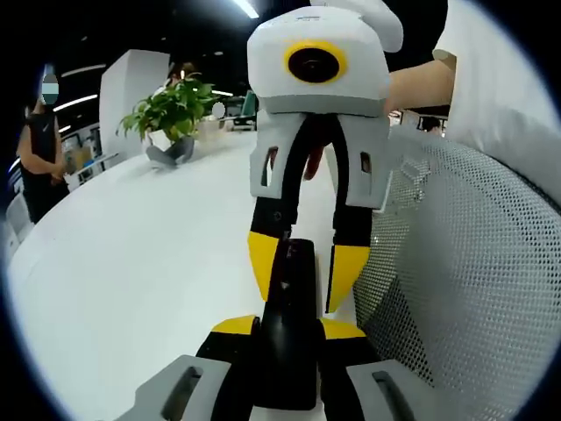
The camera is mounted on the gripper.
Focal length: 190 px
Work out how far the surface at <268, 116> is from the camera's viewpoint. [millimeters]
113
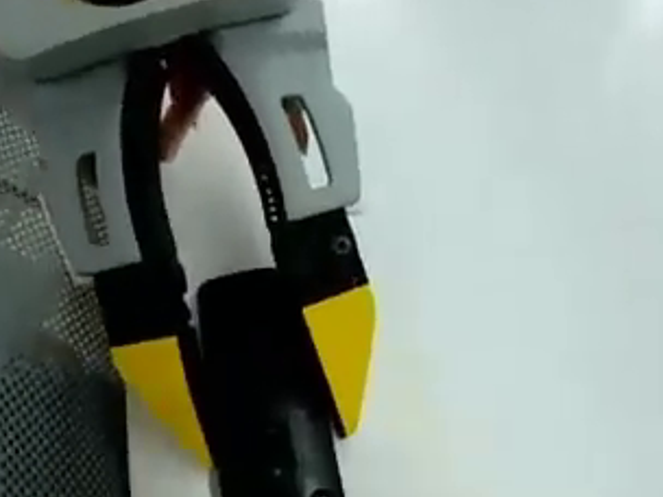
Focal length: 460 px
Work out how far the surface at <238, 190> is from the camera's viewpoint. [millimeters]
204
